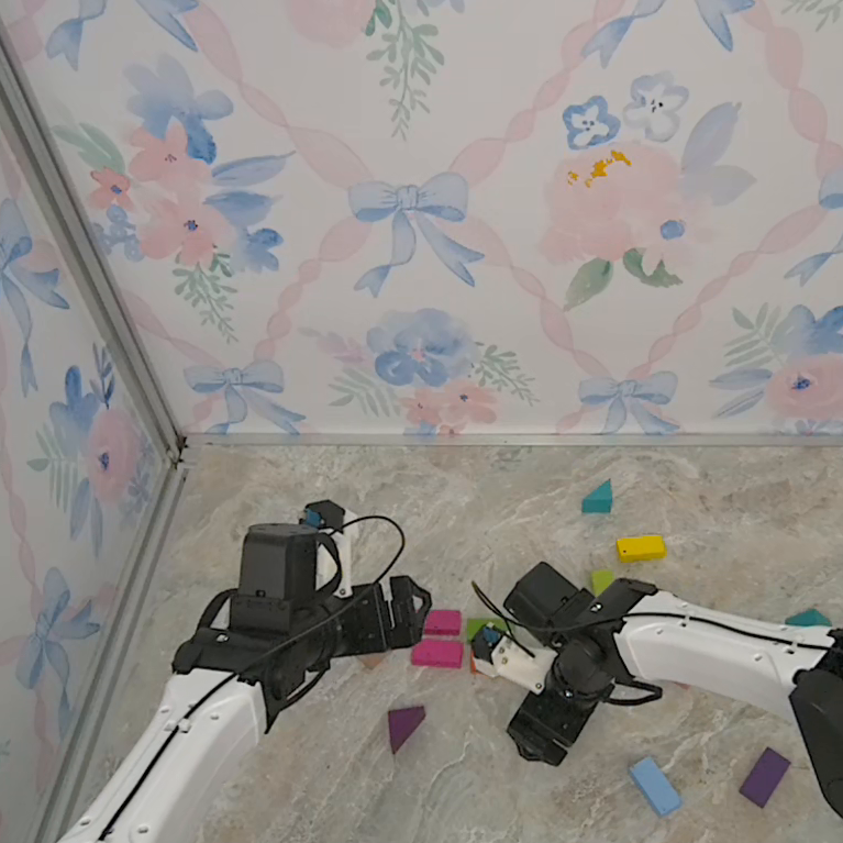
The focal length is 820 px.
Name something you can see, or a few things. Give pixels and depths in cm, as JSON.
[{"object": "yellow small block", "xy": [631, 551], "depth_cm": 109.8}, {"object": "purple rectangular block", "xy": [763, 780], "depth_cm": 90.4}, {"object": "purple triangular block", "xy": [401, 721], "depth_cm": 94.2}]
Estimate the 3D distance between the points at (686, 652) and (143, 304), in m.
0.865
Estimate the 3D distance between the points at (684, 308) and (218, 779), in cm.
84.0
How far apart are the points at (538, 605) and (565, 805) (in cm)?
25.1
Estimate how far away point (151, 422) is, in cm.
120.7
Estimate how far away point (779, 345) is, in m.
1.144
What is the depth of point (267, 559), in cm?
64.8
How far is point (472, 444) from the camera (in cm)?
124.2
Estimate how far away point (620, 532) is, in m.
1.133
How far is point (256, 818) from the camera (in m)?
0.879
